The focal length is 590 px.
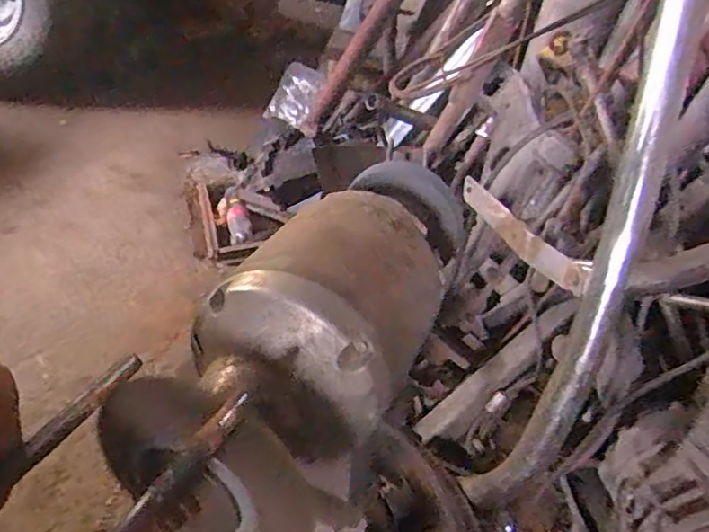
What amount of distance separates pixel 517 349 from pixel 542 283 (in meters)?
0.166

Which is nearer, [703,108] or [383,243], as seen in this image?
[383,243]

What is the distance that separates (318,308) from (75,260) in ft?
3.903

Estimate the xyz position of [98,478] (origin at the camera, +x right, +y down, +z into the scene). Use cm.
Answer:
(-39.9, 33.1, 91.8)

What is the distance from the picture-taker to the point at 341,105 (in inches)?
72.99

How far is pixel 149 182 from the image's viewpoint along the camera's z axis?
174.1 cm

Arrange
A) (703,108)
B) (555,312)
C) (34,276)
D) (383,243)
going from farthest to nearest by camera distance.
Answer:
(34,276) → (703,108) → (555,312) → (383,243)

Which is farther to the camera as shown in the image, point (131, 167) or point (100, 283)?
point (131, 167)

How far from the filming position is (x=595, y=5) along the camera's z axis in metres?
1.176

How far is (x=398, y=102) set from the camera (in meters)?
1.612

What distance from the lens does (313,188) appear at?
159.8 centimetres

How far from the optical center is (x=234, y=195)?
165.8 cm

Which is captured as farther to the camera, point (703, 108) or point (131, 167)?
point (131, 167)

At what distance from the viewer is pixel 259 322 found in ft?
1.277

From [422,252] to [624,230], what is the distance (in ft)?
1.149

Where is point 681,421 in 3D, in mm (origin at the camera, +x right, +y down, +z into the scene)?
(489, 232, 879)

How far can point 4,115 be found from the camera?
6.554ft

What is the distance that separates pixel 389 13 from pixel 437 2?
17.2 centimetres

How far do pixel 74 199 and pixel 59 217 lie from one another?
0.087 m

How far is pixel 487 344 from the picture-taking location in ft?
3.884

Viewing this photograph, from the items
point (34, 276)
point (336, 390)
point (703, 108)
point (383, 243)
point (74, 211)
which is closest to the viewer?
point (336, 390)

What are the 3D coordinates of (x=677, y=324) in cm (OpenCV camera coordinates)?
(54.7, 10.0, 99.5)

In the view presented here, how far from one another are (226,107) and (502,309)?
54.67 inches
